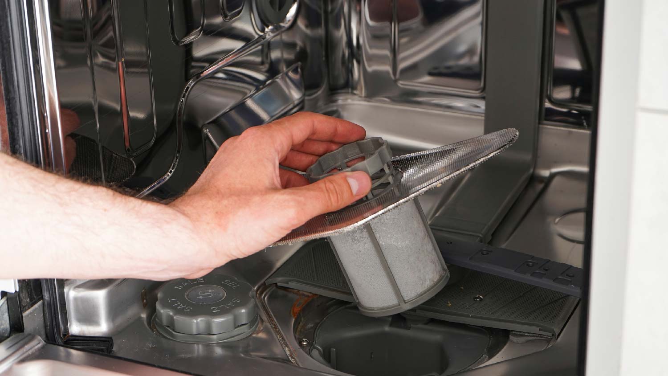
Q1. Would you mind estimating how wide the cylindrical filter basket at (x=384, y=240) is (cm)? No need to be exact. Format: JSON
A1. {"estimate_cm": 7}

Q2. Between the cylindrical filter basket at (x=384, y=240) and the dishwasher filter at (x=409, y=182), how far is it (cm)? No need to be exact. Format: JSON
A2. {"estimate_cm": 4}

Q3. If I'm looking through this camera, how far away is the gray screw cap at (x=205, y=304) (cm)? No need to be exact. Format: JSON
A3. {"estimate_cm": 85}

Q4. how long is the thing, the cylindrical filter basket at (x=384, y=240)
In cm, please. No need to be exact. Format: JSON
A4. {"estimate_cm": 12}

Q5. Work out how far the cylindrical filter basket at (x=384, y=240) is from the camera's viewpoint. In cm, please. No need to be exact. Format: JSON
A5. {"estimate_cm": 80}

